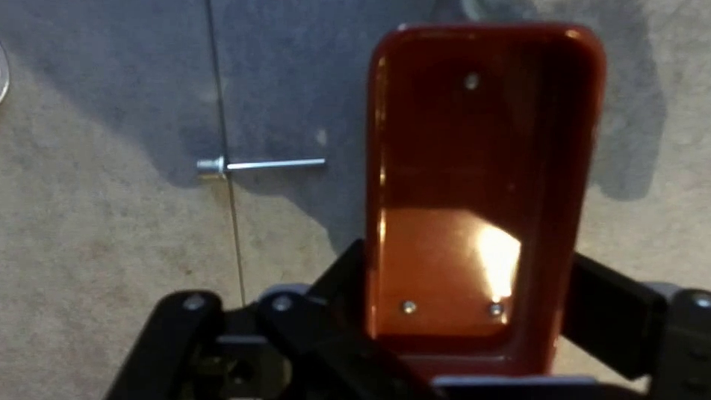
Prompt: I want to know how far the thin metal pin located at (275,163) is from the cart located at (462,177).
Response: About 0.058 metres

Prompt: I want to know how far pixel (93,1) is from pixel (160,48).
Response: About 0.021 metres

Prompt: I want to know how far pixel (518,284) is from pixel (21,279).
Response: About 0.165 metres

Prompt: I want to know how far pixel (673,259) is from pixel (343,211).
Response: About 0.107 metres

Prompt: Say the depth of the cart located at (462,177).
Response: About 0.142 metres

Prompt: does the thin metal pin located at (275,163) exceed 0.2 metres in distance from the camera
Reply YES or NO.
Response: NO

Prompt: Can you tell how far pixel (343,211) is from the camera?
Response: About 0.175 metres

